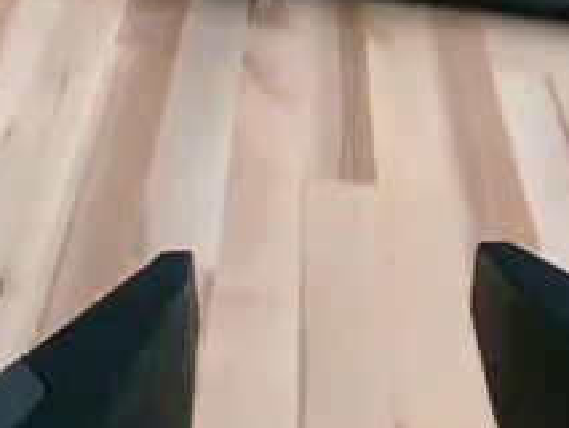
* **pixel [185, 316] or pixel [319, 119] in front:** pixel [185, 316]
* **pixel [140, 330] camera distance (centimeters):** 8.1
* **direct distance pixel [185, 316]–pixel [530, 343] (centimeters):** 3.5
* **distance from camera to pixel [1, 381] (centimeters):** 7.1
